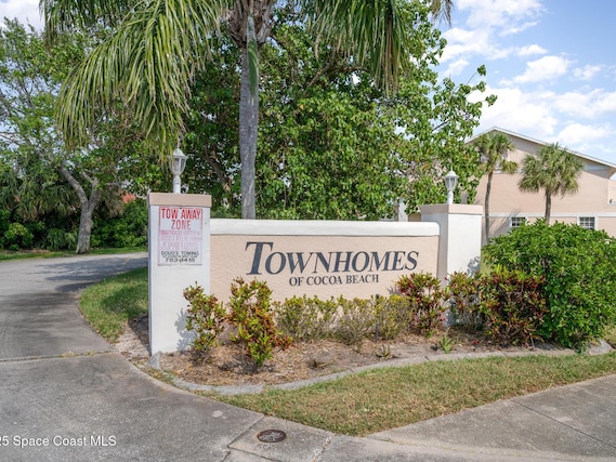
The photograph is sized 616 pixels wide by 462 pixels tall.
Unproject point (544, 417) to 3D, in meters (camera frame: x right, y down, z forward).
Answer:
(2.22, 1.75, 4.27)

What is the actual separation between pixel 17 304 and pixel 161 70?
6616 mm

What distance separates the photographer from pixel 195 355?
5.86 metres

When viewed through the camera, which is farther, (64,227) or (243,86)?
(64,227)

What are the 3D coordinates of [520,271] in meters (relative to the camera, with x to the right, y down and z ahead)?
(3.06, 0.58, 6.55)

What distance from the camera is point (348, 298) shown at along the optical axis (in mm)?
7210

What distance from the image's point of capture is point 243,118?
26.6 ft

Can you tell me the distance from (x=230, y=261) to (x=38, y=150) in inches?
753

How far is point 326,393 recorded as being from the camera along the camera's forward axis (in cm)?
469

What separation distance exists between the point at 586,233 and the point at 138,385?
21.3 feet

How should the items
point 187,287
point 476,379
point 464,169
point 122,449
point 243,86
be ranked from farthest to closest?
point 464,169 > point 243,86 > point 187,287 > point 476,379 > point 122,449

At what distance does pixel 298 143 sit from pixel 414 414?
6.63 metres

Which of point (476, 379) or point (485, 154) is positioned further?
point (485, 154)

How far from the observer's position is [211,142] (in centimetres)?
1034

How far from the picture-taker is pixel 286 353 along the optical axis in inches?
235

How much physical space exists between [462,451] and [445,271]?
14.1 feet

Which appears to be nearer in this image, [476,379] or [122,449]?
[122,449]

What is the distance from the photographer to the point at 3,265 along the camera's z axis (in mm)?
18251

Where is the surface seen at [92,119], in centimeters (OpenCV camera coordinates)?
(-325, -168, 695)

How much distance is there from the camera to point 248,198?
806 cm

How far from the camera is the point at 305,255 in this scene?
690 cm

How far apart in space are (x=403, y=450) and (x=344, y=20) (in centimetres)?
632

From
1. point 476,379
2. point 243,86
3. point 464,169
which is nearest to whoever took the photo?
point 476,379
